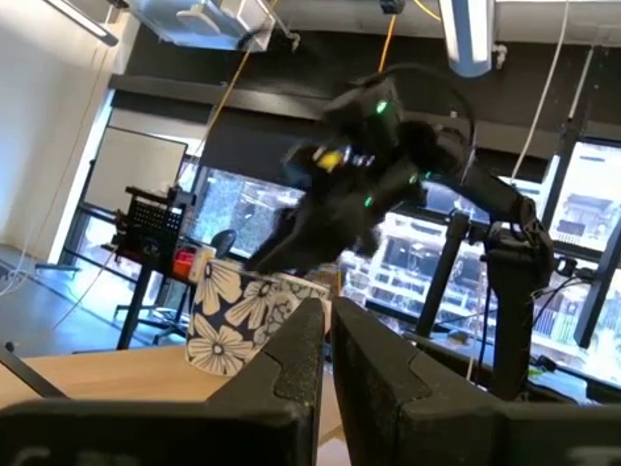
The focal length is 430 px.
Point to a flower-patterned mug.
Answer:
(241, 317)

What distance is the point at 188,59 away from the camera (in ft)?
14.19

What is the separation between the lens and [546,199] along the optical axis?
303.6 cm

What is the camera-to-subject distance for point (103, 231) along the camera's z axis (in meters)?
4.44

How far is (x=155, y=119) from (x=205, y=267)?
443.3 centimetres

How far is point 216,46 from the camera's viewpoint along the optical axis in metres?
3.88

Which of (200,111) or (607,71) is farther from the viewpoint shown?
(200,111)

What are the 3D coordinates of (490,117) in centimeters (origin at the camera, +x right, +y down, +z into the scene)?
(131.3, -84.6, 321.2)

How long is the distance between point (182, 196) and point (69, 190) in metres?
2.72

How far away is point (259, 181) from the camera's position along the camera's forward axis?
12.767 feet

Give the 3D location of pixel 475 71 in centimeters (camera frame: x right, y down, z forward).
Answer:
(99.0, -97.2, 263.1)

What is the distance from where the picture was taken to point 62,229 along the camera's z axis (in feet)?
14.86

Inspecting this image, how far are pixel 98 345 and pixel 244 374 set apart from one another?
3459 millimetres

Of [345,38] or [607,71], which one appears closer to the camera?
[607,71]

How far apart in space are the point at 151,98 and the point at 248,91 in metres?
1.19

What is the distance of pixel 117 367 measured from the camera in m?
0.36

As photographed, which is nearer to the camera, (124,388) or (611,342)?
(124,388)

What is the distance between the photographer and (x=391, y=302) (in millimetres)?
3489
